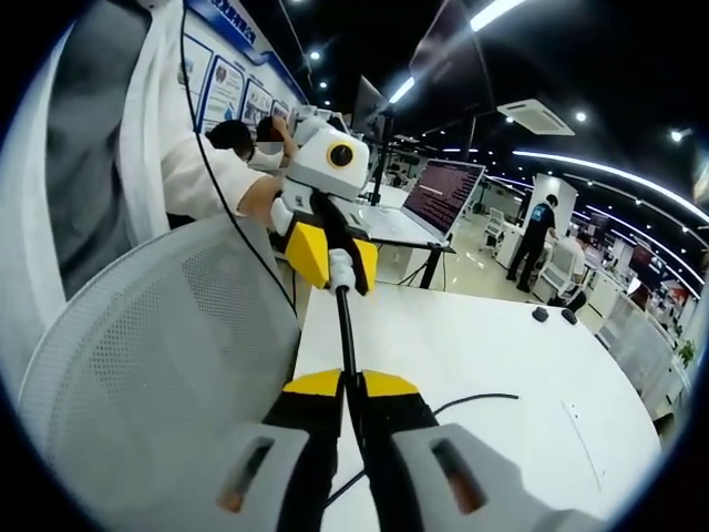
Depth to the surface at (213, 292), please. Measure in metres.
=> 0.236
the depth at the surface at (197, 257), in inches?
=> 8.6
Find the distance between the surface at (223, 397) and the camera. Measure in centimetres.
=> 20.7
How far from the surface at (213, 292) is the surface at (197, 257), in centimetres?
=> 4.4
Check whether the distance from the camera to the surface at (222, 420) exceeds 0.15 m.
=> Yes.
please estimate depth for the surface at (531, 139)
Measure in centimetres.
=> 334.3
